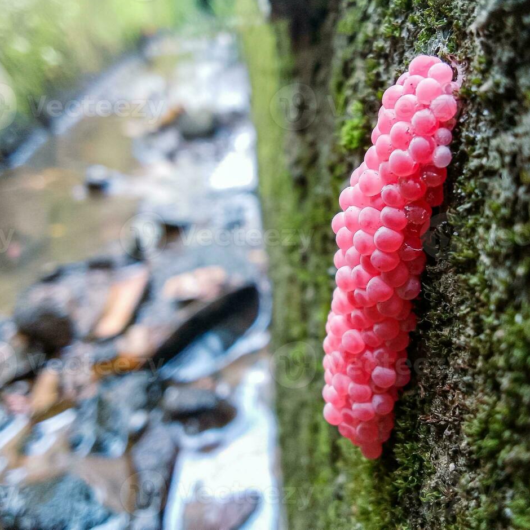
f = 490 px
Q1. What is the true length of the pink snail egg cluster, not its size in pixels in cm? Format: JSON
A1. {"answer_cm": 4.6}

